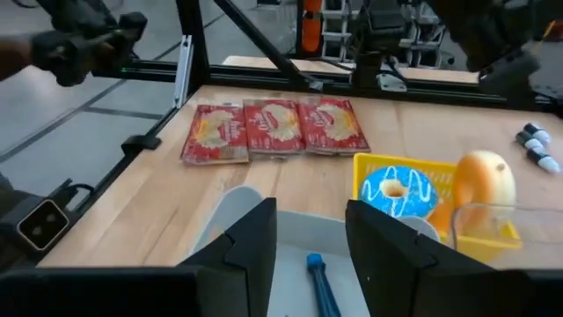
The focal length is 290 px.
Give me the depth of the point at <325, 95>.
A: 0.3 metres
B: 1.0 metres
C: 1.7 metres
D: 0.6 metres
D
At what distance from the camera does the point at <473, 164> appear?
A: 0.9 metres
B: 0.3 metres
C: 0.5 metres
B
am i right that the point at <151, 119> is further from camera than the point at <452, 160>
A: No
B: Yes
B
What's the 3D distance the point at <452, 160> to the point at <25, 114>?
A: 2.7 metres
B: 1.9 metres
A
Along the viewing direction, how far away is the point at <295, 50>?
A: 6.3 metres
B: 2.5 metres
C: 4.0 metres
B
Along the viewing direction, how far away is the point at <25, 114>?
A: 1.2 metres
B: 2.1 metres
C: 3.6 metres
B
